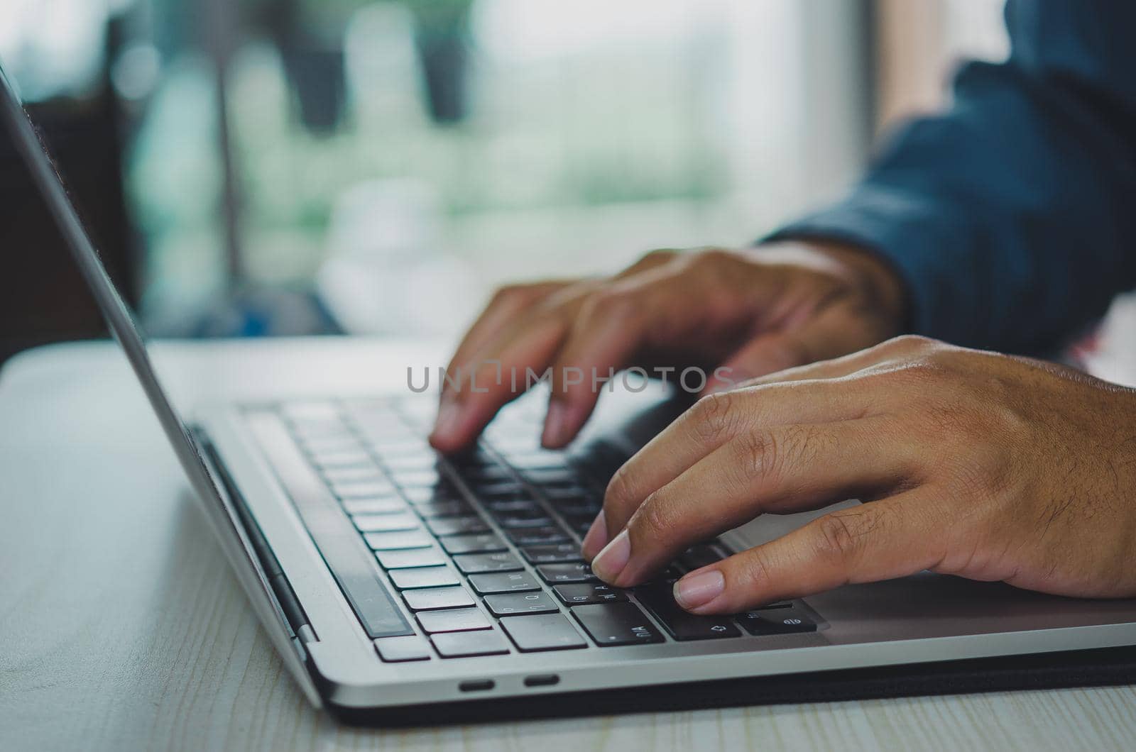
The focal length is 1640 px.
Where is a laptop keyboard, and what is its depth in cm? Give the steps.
Pixel: (497, 540)
Edge pixels: (278, 408), (810, 631)
Apparent size = sqrt((810 - 278)**2 + (631 - 408)**2) = 577 px
Actual size ~ 18.5 cm
Distance from the camera = focal length * actual size / apparent size = 1640 * 18.5 / 577 = 52.6 cm
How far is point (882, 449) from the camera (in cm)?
47.2
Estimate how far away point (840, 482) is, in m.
0.47
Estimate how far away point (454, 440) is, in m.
0.63
